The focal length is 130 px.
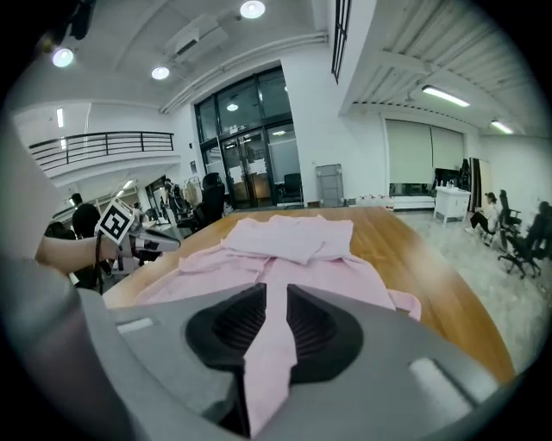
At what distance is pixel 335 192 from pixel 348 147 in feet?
3.957

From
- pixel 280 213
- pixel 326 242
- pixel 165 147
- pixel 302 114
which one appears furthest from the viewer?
pixel 165 147

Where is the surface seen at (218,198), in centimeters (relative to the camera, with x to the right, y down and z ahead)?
(-74.7, -28.5, 155.9)

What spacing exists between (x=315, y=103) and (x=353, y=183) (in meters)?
2.312

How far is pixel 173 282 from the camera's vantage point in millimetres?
287

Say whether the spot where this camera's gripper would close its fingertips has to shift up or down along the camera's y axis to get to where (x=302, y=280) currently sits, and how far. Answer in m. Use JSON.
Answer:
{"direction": "down", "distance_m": 0.069}

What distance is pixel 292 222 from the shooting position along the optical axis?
0.575 metres

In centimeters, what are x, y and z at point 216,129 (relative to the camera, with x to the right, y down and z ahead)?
(-213.9, -324.0, 380.0)

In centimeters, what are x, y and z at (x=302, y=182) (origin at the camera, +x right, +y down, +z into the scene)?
(68.5, -106.7, 345.7)

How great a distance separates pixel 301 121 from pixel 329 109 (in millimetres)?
799

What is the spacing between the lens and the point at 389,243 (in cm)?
31.7

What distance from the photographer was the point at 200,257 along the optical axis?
374 mm

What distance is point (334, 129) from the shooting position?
2.716 metres

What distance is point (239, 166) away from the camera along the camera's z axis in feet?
13.524

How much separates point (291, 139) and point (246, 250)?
3.942 meters

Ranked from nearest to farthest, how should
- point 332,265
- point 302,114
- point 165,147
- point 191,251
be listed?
point 332,265, point 191,251, point 302,114, point 165,147

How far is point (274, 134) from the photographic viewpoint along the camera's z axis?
11.535 ft

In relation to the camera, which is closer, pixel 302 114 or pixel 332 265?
pixel 332 265

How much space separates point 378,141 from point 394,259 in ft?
12.473

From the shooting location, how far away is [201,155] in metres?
4.277

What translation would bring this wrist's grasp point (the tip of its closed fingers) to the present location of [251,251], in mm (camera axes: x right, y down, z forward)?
(-68, 34, 260)

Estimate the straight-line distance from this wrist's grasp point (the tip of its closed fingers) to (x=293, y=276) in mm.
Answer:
178

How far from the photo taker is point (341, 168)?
3001 mm

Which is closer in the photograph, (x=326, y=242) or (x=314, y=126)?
(x=326, y=242)

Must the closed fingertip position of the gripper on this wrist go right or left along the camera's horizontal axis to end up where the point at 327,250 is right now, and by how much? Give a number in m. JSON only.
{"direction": "right", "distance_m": 0.134}

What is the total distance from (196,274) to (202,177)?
5.148 meters

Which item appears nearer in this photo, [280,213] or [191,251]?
[191,251]
